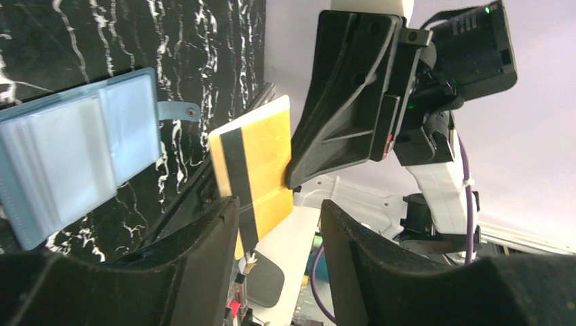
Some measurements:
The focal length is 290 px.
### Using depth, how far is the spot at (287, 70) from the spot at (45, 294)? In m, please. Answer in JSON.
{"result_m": 0.717}

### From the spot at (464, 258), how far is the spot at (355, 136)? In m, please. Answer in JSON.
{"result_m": 0.361}

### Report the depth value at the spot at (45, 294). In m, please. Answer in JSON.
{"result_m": 0.032}

